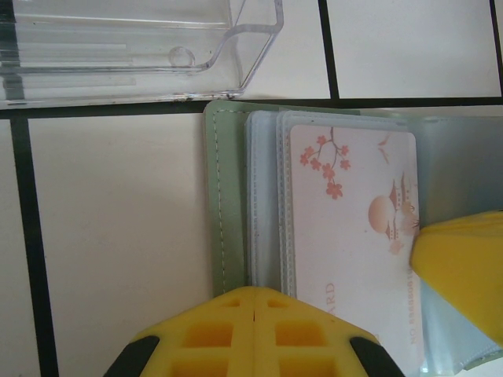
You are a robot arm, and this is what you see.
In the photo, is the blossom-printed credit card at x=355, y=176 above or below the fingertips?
Above.
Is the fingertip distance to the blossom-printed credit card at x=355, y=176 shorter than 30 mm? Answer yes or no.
No.
